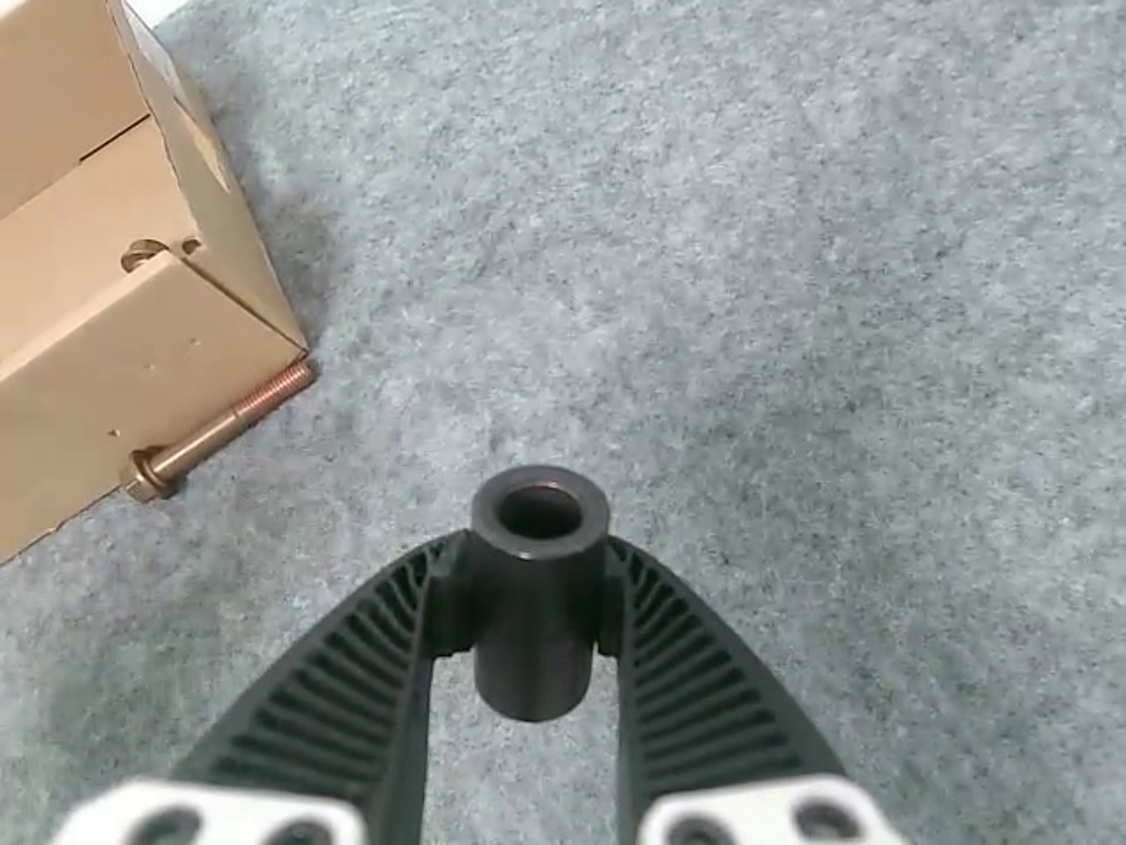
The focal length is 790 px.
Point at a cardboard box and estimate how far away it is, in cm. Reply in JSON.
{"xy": [118, 360], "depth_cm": 25.7}
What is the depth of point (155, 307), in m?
0.25
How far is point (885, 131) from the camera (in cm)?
26.2
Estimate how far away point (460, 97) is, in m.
0.33
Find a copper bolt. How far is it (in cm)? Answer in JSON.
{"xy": [153, 470], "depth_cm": 28.2}
